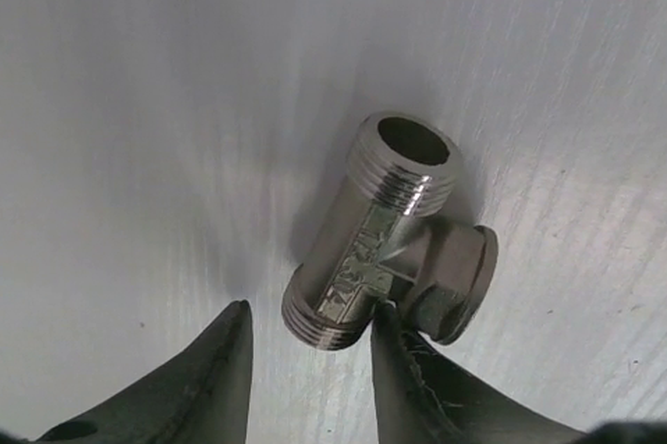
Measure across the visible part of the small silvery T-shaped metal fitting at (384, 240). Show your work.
Real size ≈ 3.6 cm
Opposite edges: (326, 214), (487, 288)
Size in the image = sqrt((487 - 326)^2 + (288 - 214)^2) = 177 px
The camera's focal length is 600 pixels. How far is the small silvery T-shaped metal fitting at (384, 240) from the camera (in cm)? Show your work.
Depth = focal length * real size / size in the image = 600 * 3.6 / 177 = 12.2 cm
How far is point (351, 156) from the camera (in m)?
0.115
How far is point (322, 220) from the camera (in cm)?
13.3
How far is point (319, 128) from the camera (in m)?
0.118
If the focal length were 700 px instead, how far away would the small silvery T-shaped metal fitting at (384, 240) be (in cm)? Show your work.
Depth = focal length * real size / size in the image = 700 * 3.6 / 177 = 14.2 cm
